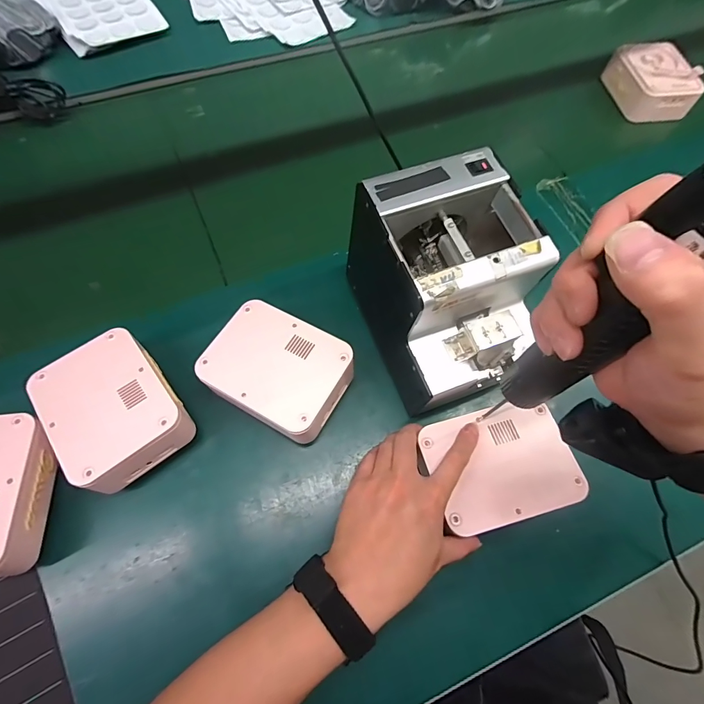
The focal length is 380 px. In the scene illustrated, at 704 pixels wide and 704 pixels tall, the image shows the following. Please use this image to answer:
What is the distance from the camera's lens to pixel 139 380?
337 millimetres

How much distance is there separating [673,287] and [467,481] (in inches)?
9.18

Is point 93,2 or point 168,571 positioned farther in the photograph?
point 93,2

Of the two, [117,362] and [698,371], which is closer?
[698,371]

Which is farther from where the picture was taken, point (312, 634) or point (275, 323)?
point (275, 323)

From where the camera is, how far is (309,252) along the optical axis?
26.39 inches

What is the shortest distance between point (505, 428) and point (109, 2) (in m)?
0.894

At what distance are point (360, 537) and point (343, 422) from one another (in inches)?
5.37

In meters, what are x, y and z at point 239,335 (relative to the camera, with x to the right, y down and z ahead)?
(-0.110, -0.015, 0.373)

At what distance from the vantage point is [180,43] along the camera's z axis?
63.6 centimetres

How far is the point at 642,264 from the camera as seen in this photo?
145mm

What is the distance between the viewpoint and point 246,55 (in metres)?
0.646

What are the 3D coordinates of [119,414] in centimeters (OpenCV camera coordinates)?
(-19.9, 5.4, 32.1)

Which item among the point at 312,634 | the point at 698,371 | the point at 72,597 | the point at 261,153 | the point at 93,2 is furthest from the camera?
the point at 93,2

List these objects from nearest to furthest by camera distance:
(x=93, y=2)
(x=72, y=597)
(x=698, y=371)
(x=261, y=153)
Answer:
(x=698, y=371) → (x=72, y=597) → (x=261, y=153) → (x=93, y=2)

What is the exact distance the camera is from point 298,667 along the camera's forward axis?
23.6 cm

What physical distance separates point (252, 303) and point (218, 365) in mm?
73

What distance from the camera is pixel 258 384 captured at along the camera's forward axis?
0.347 metres

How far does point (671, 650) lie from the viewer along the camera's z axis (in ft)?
2.901

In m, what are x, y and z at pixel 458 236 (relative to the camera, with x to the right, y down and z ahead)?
(0.088, -0.094, 0.326)

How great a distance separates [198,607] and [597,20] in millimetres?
1316

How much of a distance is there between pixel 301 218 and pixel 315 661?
0.593 m

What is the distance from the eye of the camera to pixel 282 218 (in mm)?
637
